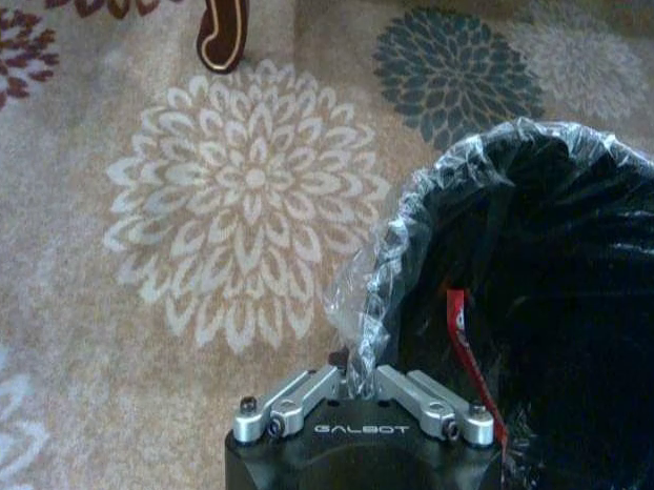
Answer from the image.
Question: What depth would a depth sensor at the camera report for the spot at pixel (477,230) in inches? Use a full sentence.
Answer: The distance from the camera to the spot at pixel (477,230) comes out to 9 inches.

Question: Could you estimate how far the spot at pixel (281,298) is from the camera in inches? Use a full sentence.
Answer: In this image, the depth of the spot at pixel (281,298) is roughly 19 inches.

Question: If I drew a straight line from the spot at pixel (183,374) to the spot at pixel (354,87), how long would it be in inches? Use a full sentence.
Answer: Going straight from the spot at pixel (183,374) to the spot at pixel (354,87) covers 19 inches.

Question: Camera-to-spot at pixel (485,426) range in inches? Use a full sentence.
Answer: The photo places the spot at pixel (485,426) at a depth of 4 inches.

